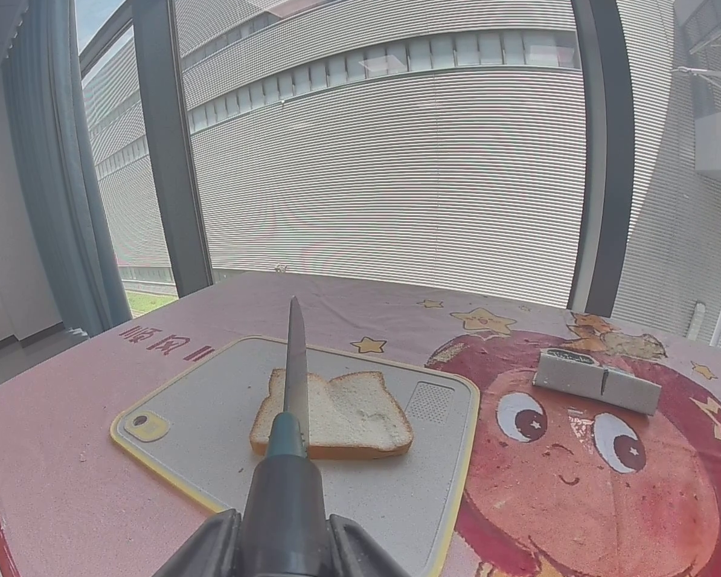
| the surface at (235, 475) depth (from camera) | 155 mm |
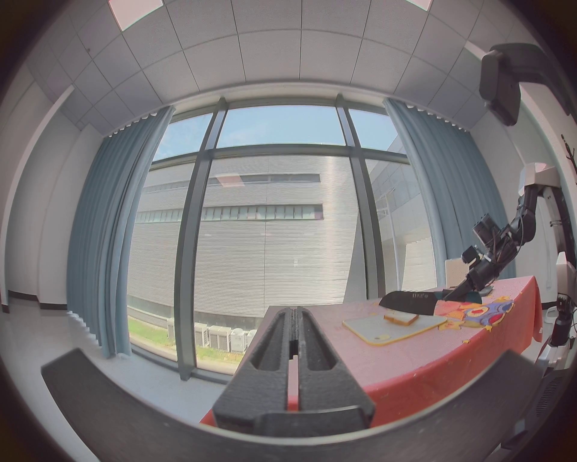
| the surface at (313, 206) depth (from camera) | 1298 mm |
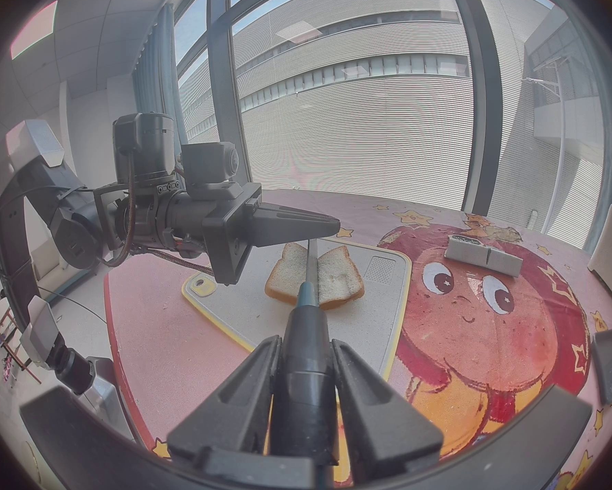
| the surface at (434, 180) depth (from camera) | 683 mm |
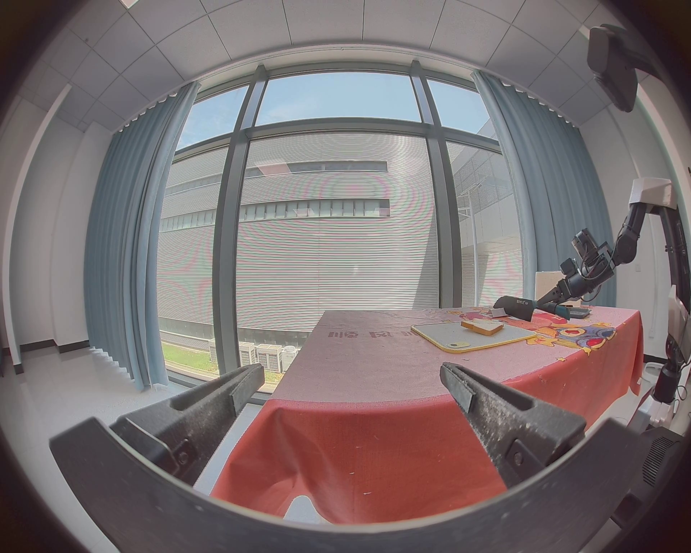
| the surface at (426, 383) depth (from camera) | 194 mm |
